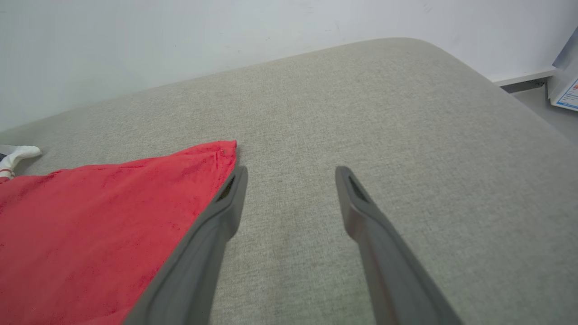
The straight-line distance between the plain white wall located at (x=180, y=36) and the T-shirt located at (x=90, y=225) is 42.9 cm.
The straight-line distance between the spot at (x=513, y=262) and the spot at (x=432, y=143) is 10.3 cm.
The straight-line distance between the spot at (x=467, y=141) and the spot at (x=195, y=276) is 23.6 cm.
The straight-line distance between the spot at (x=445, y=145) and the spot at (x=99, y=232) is 30.8 cm.
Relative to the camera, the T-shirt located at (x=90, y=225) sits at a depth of 18.4 cm.
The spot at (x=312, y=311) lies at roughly 13.2 cm from the camera.
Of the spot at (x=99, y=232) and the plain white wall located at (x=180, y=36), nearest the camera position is the spot at (x=99, y=232).
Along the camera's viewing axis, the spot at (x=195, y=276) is 5.9 cm out.
